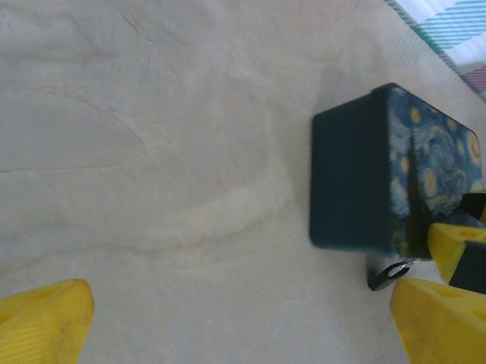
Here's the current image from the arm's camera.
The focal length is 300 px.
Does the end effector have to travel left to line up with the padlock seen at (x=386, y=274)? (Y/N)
N

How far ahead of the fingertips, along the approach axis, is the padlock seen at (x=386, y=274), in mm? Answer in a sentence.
The forward offset of the padlock seen at (x=386, y=274) from the gripper's fingertips along the approach axis is 146 mm.

